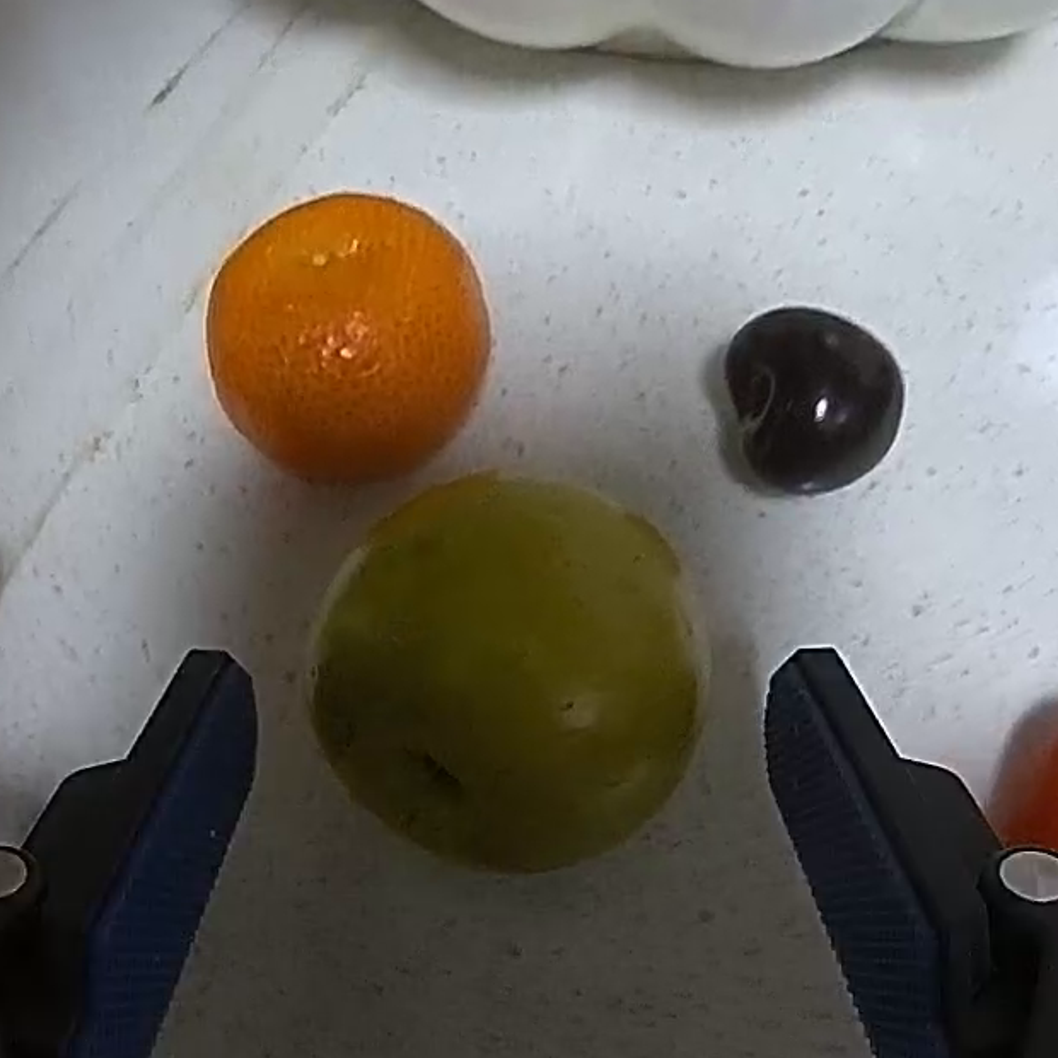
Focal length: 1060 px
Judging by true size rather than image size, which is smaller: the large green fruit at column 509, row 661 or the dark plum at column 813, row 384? the dark plum
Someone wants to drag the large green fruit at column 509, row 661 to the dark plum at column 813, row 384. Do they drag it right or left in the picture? right
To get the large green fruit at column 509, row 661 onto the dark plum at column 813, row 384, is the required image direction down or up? up
